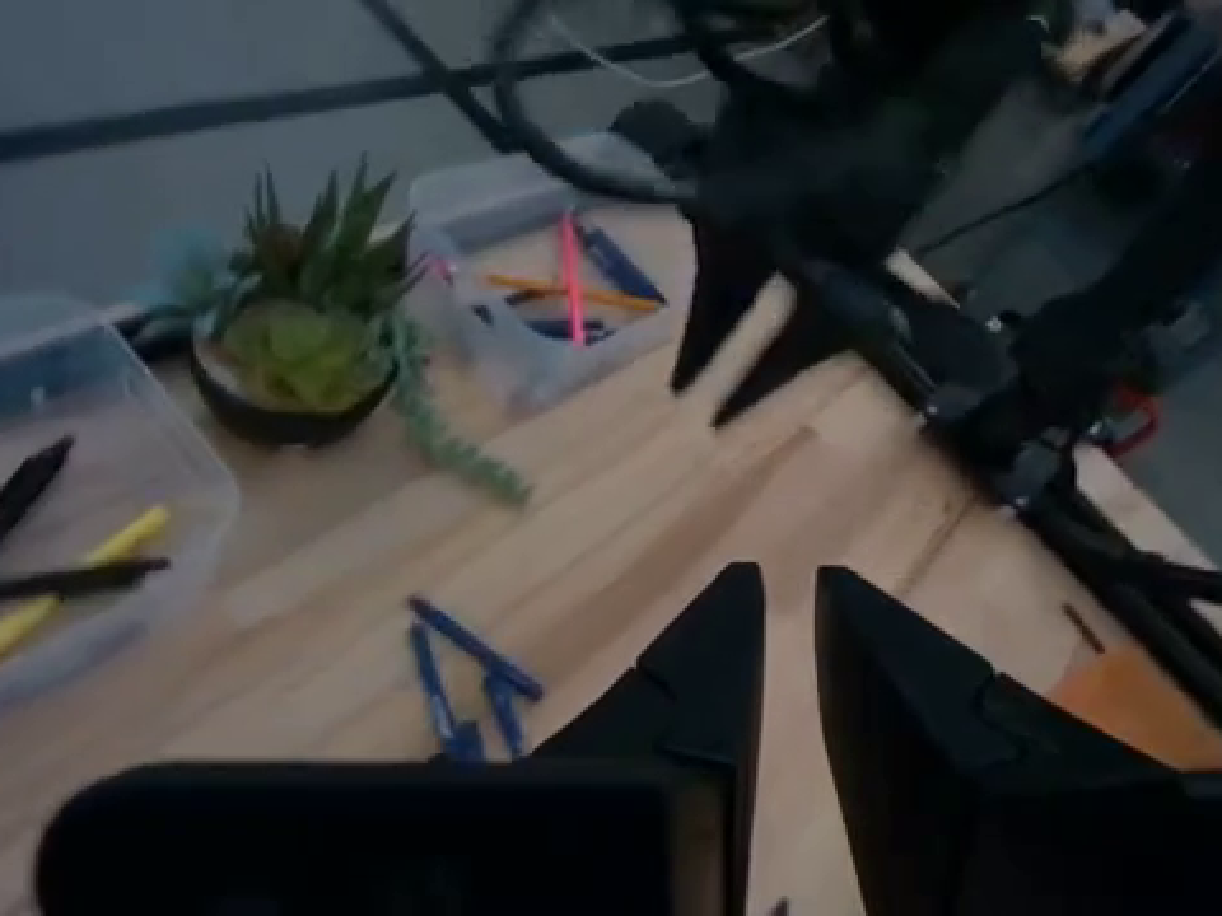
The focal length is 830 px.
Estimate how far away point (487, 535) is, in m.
0.478
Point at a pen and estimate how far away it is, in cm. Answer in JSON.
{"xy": [34, 474], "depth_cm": 37.0}
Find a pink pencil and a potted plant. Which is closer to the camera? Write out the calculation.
Pink pencil: at (566, 227), depth: about 63.6 cm
Potted plant: at (311, 344), depth: about 40.1 cm
Comparison: 40.1 < 63.6
Closer: potted plant
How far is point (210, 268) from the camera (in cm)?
38.4
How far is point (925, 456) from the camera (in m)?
0.707
